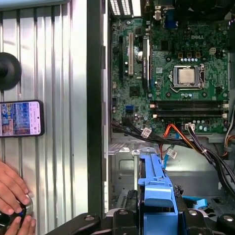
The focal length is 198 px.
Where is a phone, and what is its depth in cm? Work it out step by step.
Pixel: (13, 118)
Opposite edges: (12, 101), (13, 136)
Apparent span = sqrt((13 - 12)**2 + (136 - 101)**2) = 35 px
Physical span ~ 7.8 cm
Distance = focal length * physical span / apparent span = 198 * 7.8 / 35 = 44.1 cm
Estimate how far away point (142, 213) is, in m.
0.119
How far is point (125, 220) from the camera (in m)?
0.096
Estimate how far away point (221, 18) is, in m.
0.357
